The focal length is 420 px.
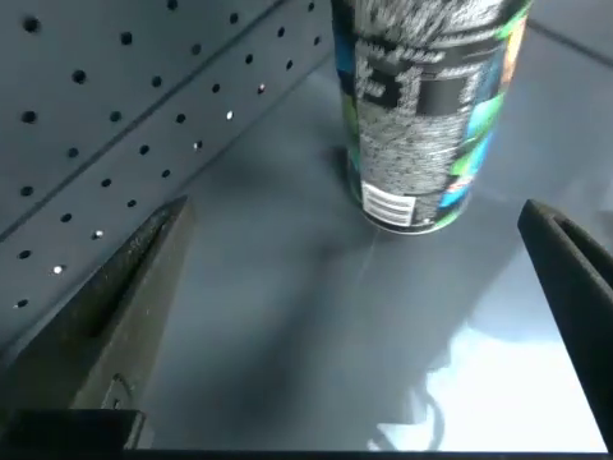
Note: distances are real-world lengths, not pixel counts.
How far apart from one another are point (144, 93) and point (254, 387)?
0.145m

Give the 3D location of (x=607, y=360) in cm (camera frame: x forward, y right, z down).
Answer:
(8.2, 6.0, 2.6)

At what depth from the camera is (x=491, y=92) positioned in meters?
0.138

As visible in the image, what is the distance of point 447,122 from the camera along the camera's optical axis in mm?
144

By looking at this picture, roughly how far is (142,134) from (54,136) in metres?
0.039

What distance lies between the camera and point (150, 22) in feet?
0.573

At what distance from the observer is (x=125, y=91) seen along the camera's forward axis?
0.609ft

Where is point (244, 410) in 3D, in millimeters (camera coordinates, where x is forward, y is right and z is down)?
(198, -29, 85)

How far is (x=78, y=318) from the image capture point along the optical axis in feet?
0.266

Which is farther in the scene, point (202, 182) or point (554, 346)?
point (202, 182)

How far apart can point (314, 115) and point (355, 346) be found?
140 mm

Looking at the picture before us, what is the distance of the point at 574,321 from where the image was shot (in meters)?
0.093

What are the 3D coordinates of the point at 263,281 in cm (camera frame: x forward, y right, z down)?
(22.1, -2.2, 2.7)

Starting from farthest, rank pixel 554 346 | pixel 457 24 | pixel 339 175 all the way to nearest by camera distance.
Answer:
pixel 339 175, pixel 554 346, pixel 457 24

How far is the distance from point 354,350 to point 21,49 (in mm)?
178

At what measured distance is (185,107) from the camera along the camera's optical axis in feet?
0.703

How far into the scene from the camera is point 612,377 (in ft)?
0.262

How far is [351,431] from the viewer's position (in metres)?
0.188

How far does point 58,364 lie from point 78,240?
0.541 feet

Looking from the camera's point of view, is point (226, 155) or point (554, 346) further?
point (226, 155)

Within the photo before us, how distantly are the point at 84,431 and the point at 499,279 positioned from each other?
0.194 metres

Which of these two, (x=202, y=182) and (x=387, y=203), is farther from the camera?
(x=202, y=182)

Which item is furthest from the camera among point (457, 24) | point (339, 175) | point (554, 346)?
point (339, 175)
